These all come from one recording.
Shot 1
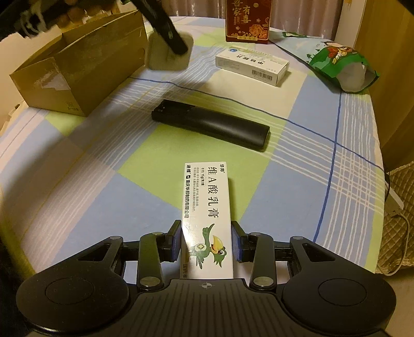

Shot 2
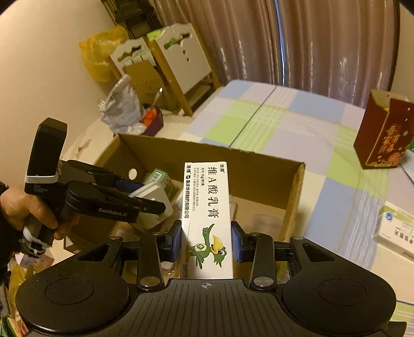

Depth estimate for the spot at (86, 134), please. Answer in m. 1.265 meters.
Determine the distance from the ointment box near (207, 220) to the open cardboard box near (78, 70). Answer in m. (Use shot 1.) 0.290 meters.
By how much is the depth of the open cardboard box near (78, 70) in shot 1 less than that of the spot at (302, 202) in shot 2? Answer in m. 0.088 meters.
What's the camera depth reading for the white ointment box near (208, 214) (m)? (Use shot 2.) 0.132 meters.
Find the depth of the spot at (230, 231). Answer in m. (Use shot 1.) 0.126 meters.
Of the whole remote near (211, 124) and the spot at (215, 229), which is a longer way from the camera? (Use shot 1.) The whole remote near (211, 124).
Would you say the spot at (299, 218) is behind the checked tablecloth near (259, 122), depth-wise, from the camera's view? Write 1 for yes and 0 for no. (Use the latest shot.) 0
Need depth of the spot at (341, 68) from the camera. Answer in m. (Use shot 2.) 0.894 meters.
